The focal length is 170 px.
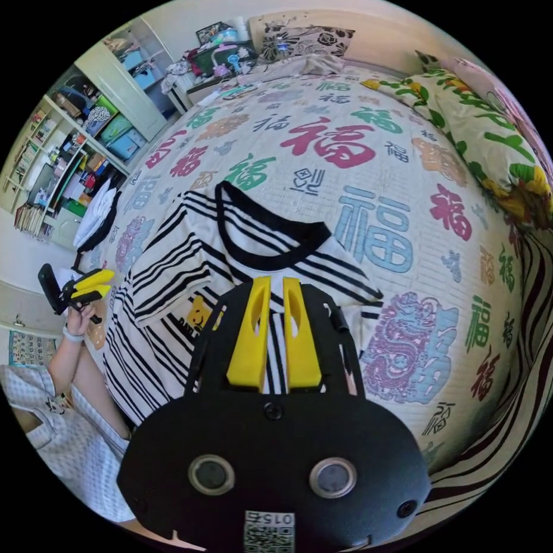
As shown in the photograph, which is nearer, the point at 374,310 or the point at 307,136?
the point at 374,310

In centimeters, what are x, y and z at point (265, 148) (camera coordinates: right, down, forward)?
(-2.6, -31.2, 33.8)

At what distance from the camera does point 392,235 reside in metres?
0.235

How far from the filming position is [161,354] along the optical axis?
0.886 ft

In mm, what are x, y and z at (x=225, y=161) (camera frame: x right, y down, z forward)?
(-129, -293, 357)

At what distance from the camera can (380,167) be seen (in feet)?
0.877

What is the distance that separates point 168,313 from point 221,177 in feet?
1.045

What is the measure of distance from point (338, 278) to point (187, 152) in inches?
23.73

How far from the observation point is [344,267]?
23.8 centimetres

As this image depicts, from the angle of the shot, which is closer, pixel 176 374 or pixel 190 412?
pixel 190 412

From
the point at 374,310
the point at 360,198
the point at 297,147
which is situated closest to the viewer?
the point at 374,310

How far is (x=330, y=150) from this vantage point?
29.7 centimetres

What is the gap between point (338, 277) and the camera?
0.236 metres

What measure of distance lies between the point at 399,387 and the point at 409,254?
21.1 cm

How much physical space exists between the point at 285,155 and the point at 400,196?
0.255 meters

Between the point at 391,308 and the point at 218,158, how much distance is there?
0.511m

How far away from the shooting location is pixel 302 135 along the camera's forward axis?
1.078ft

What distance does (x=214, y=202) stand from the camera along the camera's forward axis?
0.316 m

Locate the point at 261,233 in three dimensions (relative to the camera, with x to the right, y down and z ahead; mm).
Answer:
(-26, -72, 276)

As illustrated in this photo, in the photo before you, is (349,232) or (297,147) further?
(297,147)

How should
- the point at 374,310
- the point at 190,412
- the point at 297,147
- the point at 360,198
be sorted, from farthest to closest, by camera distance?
1. the point at 297,147
2. the point at 360,198
3. the point at 374,310
4. the point at 190,412

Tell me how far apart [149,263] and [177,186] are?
22.5 centimetres

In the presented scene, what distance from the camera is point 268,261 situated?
0.832 ft
